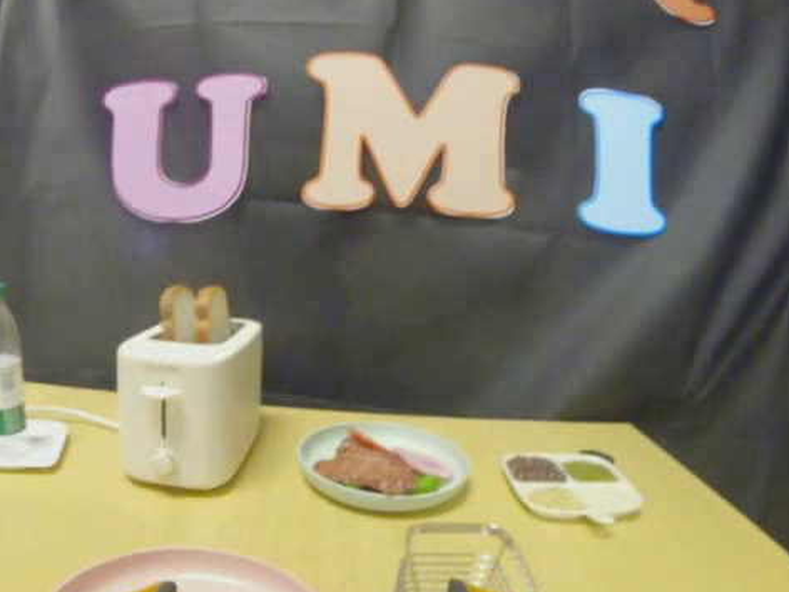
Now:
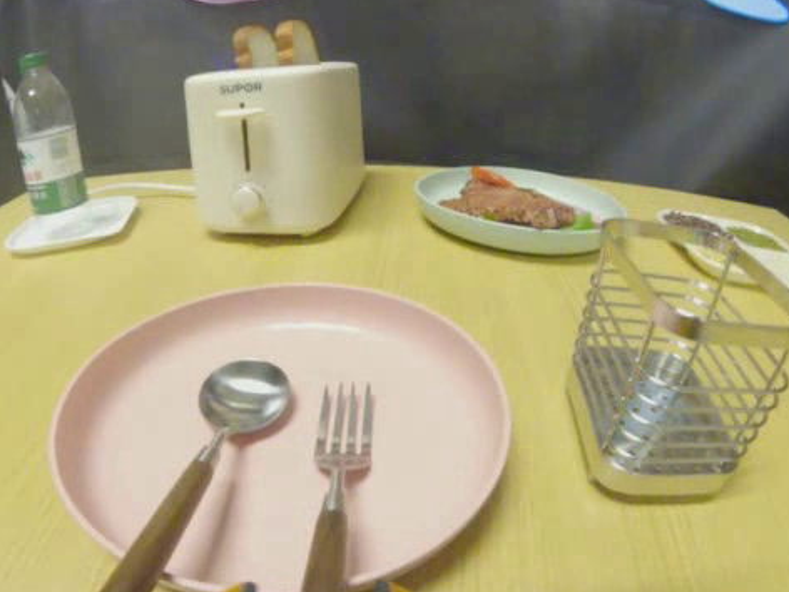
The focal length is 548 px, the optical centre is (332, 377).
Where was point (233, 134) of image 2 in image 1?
[154, 409]
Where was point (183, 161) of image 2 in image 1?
[105, 372]
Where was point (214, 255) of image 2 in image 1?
[132, 498]
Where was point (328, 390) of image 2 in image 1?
out of view
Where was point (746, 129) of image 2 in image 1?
[606, 353]
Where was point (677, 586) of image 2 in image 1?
out of view
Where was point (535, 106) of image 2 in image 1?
[414, 344]
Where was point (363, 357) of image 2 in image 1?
out of view
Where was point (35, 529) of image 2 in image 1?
out of view
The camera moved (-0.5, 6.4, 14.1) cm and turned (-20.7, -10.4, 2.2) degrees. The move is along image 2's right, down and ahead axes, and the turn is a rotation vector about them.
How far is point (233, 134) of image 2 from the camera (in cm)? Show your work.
Match in image 1: (154, 409)
Lens distortion: too large to triangulate
Depth by eye ≈ 40.5 cm
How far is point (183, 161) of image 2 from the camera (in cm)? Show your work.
Match in image 1: (105, 372)
Lens distortion: too large to triangulate
Depth by eye ≈ 84.1 cm
